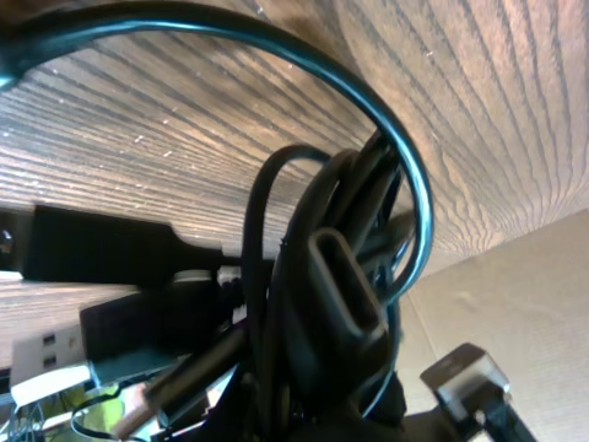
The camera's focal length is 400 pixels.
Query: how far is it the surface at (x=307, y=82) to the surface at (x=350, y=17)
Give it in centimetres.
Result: 2.3 centimetres
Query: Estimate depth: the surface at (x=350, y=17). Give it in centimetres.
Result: 10.0 centimetres
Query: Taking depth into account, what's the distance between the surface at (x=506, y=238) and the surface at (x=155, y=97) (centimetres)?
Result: 74.7 centimetres
